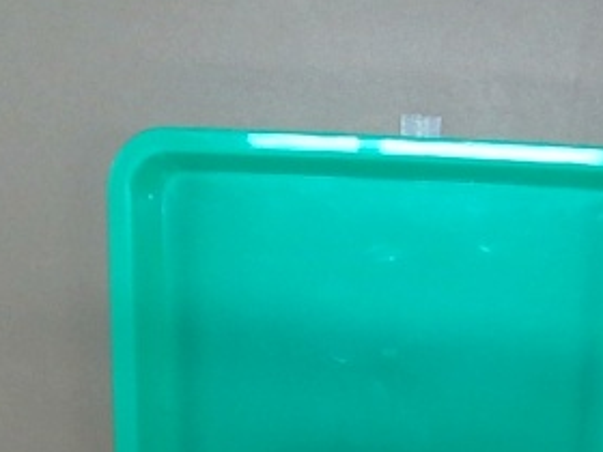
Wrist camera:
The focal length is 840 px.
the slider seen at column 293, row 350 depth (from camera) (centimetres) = Not in the image.
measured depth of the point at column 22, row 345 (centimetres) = 56.5
